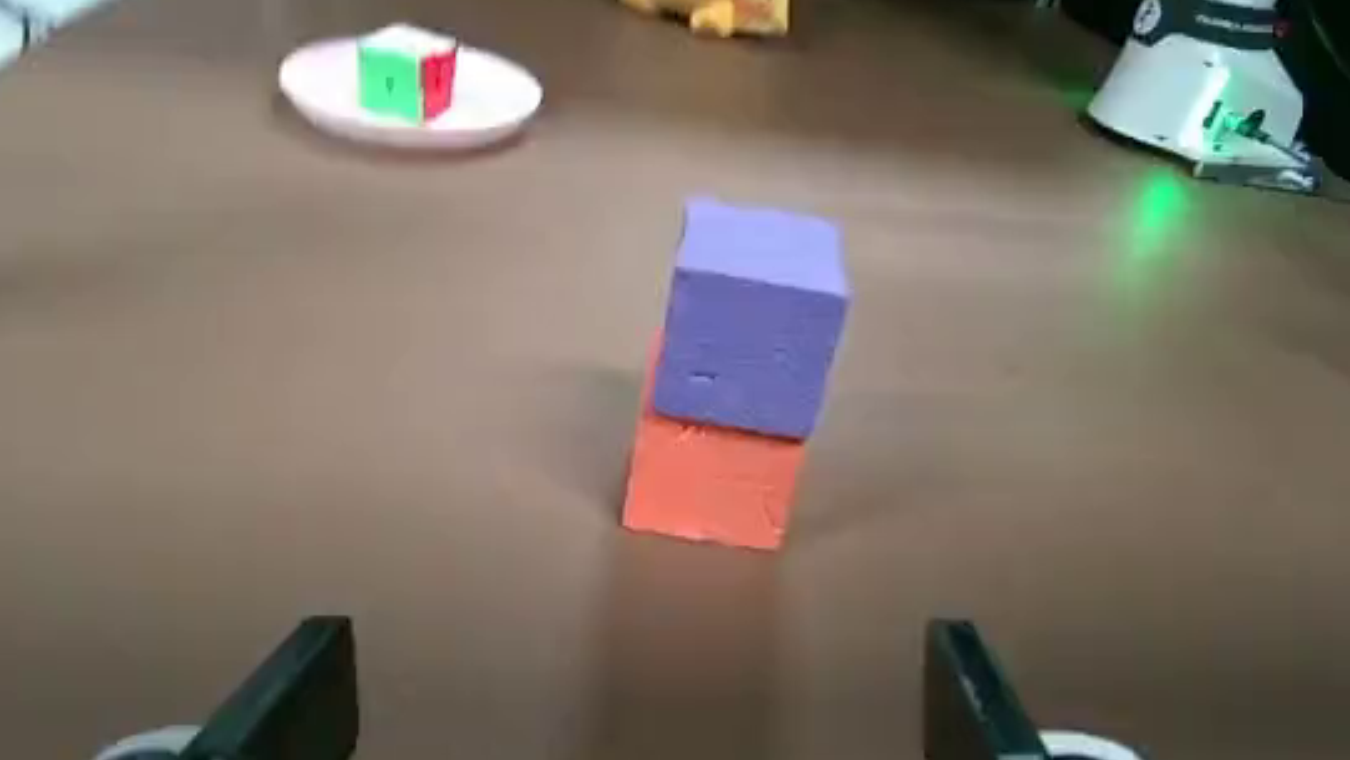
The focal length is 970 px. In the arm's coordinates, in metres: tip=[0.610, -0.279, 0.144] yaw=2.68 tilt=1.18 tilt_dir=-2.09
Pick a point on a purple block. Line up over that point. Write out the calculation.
Purple block: pixel (758, 305)
Spot straight below the gripper: below the image
Error right in the image ≈ 0.030 m
Error up in the image ≈ 0.177 m
Image right, in the arm's axes = (cos(yaw), sin(yaw)) = (cos(2.68), sin(2.68)) = (-0.895, 0.445)
Image up, in the arm's axes = (-sin(yaw), cos(yaw)) = (-0.445, -0.895)
Move = error right × image right + error up × image up = 0.030 × (-0.895, 0.445) + 0.177 × (-0.445, -0.895) = (-0.106, -0.145) m
Goal = tip + move = (0.610, -0.279) + (-0.106, -0.145) = (0.504, -0.424) m
Length of the move = √((-0.106)² + (-0.145)²) = 0.180 m
Lined up already (within 0.02 m)? 0.180 ≥ 0.02, so no
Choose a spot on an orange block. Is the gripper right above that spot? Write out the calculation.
Orange block: pixel (708, 482)
Spot straight below the gripper: below the image
Error right in the image ≈ 0.025 m
Error up in the image ≈ 0.179 m
Image right, in the arm's axes = (cos(yaw), sin(yaw)) = (cos(2.68), sin(2.68)) = (-0.895, 0.445)
Image up, in the arm's axes = (-sin(yaw), cos(yaw)) = (-0.445, -0.895)
Move = error right × image right + error up × image up = 0.025 × (-0.895, 0.445) + 0.179 × (-0.445, -0.895) = (-0.102, -0.149) m
Goal = tip + move = (0.610, -0.279) + (-0.102, -0.149) = (0.508, -0.428) m
Length of the move = √((-0.102)² + (-0.149)²) = 0.181 m
Lined up (within 0.02 m)? 0.181 ≥ 0.02, so no
